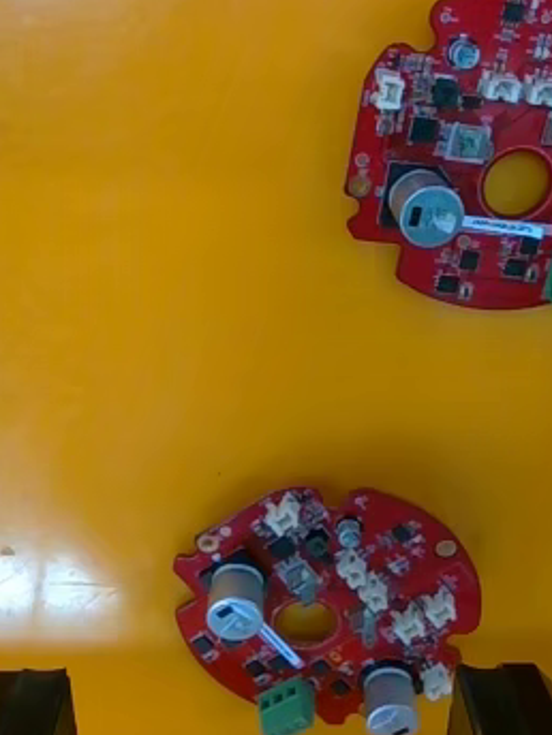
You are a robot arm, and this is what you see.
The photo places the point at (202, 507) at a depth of 253 mm.
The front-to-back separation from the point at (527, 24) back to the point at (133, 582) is 64 mm.
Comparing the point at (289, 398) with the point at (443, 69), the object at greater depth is the point at (289, 398).
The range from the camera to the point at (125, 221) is 218 mm.
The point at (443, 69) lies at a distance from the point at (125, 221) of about 89 mm.
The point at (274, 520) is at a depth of 238 mm.
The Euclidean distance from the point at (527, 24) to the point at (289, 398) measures 117 mm.
